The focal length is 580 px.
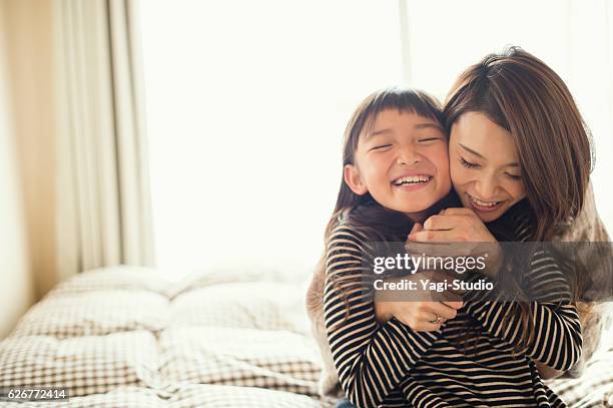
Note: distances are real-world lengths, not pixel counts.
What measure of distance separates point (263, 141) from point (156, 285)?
2.04 ft

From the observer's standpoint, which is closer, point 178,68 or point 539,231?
point 539,231

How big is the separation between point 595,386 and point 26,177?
6.83 feet

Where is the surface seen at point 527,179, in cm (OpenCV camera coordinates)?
(31, -3, 82)

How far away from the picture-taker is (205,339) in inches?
56.7

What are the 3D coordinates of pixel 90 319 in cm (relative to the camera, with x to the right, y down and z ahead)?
(-59, 32, 160)

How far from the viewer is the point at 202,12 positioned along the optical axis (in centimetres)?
214

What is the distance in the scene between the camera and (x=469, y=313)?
0.86 m

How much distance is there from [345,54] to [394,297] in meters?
0.66

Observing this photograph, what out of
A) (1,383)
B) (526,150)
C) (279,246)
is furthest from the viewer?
(279,246)

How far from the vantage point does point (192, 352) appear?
1.36m

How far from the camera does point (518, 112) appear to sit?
80 centimetres

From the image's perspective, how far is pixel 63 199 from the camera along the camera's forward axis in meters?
2.22

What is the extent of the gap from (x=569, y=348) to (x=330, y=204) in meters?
0.44

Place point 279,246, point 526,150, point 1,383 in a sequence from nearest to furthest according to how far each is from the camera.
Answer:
point 526,150 → point 1,383 → point 279,246

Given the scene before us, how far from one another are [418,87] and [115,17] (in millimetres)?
1603

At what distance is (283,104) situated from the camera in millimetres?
1815

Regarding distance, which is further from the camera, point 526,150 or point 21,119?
point 21,119

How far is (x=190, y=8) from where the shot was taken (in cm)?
216

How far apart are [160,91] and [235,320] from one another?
3.53 feet

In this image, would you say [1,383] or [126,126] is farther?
[126,126]

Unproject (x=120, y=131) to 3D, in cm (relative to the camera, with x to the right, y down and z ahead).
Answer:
(-70, -27, 218)

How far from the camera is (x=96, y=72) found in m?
2.17
